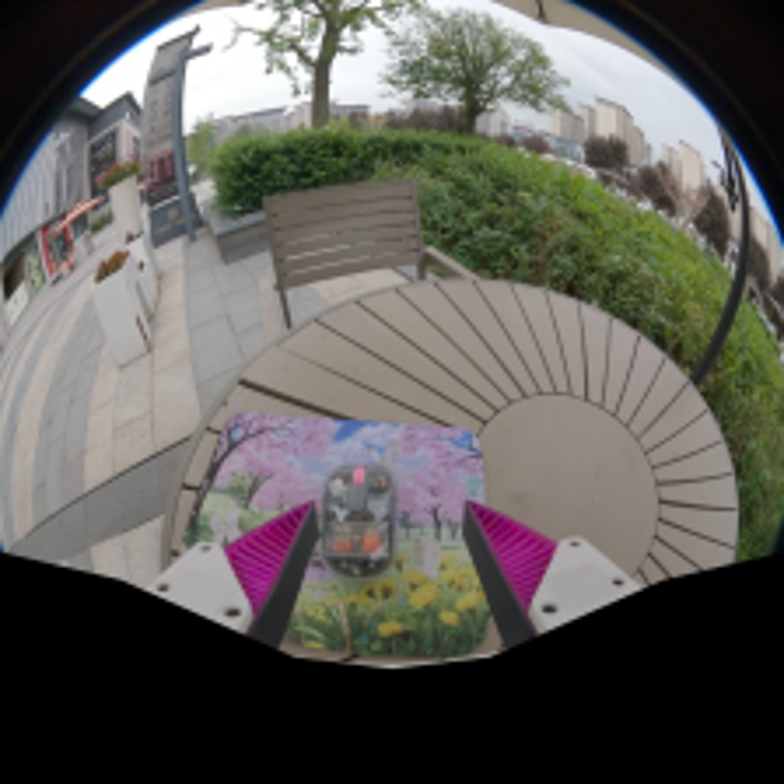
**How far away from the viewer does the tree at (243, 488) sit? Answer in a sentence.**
The camera is separated from the tree at (243, 488) by 9.9 inches.

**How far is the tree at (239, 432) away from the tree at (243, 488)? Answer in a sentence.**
The vector from the tree at (239, 432) to the tree at (243, 488) has a length of 2.7 inches.

